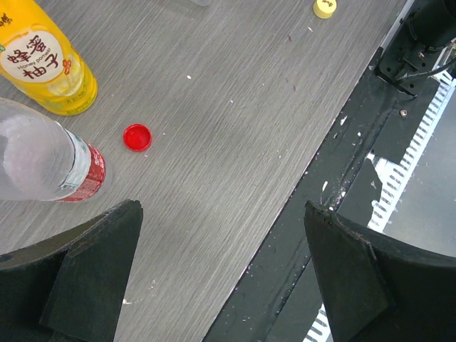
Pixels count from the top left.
**Moving the yellow cap at column 322, row 10 horizontally to reach the red cap at column 137, row 135: right or left?**
left

**Moving the gripper 8 inches ahead, are its fingertips left short of the yellow cap at column 322, row 10? Return a boolean.**
true

**For the gripper to distance itself from the red label, does it need to move left or right?**
right

**The yellow cap at column 322, row 10: which way does the juice bottle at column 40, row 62 have to move to get there, right or left?**
right

**On the screen, to get to the red cap at column 137, row 135, which vertical direction does the juice bottle need to take?**
down

**Would moving the gripper ahead by 2.5 inches leave its fingertips short of the juice bottle? Return a boolean.**
true

**On screen, is the juice bottle positioned down or up compared with the red label?**
up

**If the red label were pushed to the yellow cap at column 322, row 10, would it move closer to the viewer or farther from the viewer?**
farther

